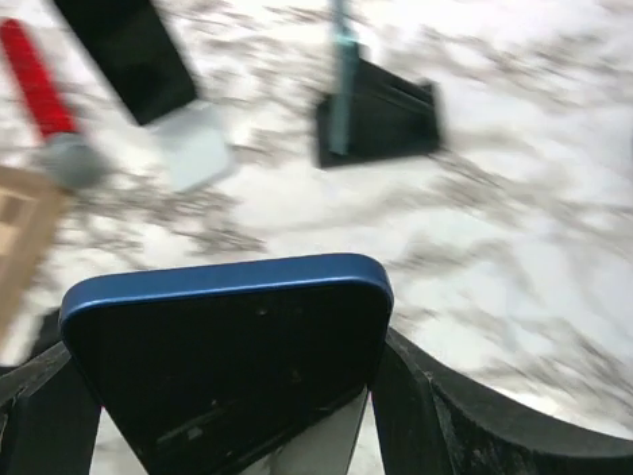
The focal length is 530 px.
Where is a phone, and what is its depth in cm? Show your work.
Pixel: (101, 0)
Edge pixels: (92, 58), (161, 20)
Size in the image = √((161 - 92)² + (58 - 20)²) = 79 px
Actual size ≈ 6.3 cm
Depth = focal length · actual size / size in the image = 530 · 6.3 / 79 = 42.3 cm
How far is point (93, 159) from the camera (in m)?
0.52
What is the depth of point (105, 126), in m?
0.56
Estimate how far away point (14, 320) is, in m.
0.52
